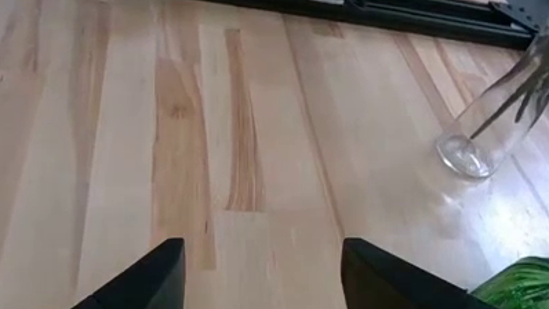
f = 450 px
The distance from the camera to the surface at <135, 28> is 44 cm.
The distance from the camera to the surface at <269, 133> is 39 cm.
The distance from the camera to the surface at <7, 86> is 34 cm.
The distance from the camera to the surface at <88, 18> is 43 cm.
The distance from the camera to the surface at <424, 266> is 34 cm.
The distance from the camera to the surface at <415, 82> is 51 cm.
